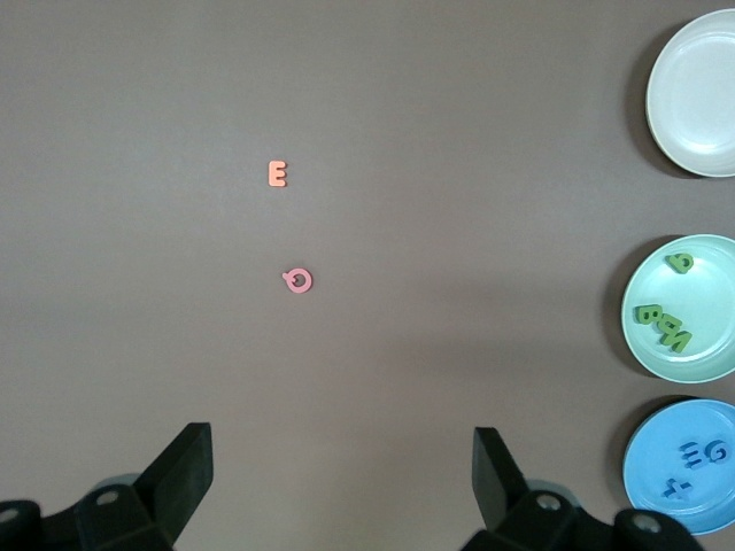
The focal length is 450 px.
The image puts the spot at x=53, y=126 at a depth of 56.2 centimeters.
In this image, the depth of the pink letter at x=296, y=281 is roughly 58.9 centimeters.
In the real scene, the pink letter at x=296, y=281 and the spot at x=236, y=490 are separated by 31.2 centimeters, point to point.
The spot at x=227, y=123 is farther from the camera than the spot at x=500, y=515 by 44.8 centimeters.
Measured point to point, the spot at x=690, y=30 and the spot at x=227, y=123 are 58.0 centimeters apart.
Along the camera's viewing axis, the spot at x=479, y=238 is 58.5 centimeters out.
